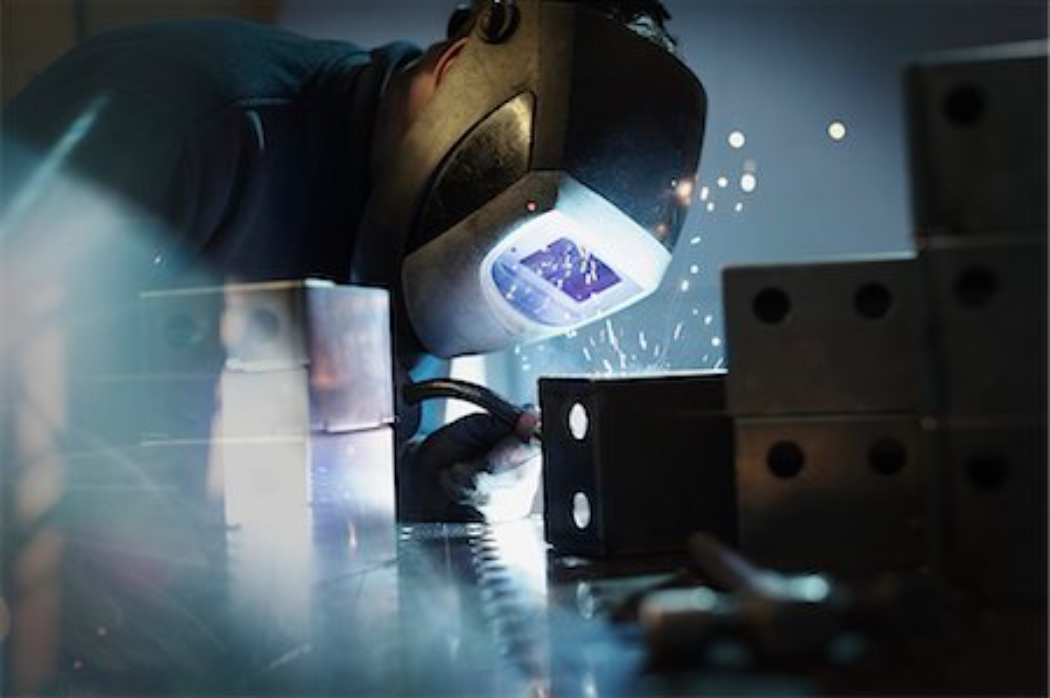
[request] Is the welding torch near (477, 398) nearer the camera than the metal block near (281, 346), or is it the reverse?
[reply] the metal block
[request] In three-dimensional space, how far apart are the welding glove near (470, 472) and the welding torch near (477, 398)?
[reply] ~0.06 m
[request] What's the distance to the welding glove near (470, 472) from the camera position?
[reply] ~1.59 m
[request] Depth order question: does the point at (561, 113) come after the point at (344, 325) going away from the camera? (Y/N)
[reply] Y
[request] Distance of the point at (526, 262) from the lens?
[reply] ~1.56 m
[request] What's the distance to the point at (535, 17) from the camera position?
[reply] ~1.49 m
